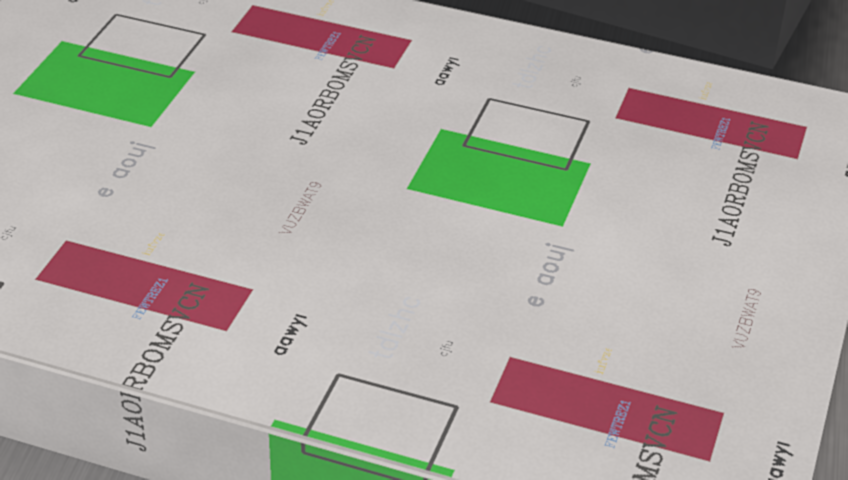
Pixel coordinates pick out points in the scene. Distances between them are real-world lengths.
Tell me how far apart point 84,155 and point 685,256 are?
0.475ft

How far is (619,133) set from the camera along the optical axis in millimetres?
416

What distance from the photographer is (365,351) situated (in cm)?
35.5

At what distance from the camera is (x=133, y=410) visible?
348mm

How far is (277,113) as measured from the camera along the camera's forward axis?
0.42m

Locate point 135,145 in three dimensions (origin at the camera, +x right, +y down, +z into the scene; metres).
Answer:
(-0.070, -0.023, 0.406)

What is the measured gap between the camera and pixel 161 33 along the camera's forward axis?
1.454 feet

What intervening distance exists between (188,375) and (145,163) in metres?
0.07

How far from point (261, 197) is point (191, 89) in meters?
0.05

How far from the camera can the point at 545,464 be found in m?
0.33

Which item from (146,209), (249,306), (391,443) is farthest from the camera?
(146,209)

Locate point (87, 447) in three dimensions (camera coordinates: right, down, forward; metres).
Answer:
(-0.073, 0.045, 0.361)

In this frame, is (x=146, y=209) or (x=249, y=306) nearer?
(x=249, y=306)

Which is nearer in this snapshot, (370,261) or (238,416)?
(238,416)

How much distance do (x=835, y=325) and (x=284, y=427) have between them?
122 mm

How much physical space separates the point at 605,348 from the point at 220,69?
13.5 centimetres

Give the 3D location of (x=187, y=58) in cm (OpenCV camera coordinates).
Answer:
(-6.1, -4.7, 43.5)

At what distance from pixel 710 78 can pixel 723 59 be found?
57 millimetres

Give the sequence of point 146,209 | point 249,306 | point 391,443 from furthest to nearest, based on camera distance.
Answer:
point 146,209 > point 249,306 > point 391,443

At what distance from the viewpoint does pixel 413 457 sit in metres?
0.33

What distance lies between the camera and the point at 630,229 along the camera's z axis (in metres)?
0.39

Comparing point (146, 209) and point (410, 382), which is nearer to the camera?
point (410, 382)

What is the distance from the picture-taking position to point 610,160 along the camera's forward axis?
0.41 meters
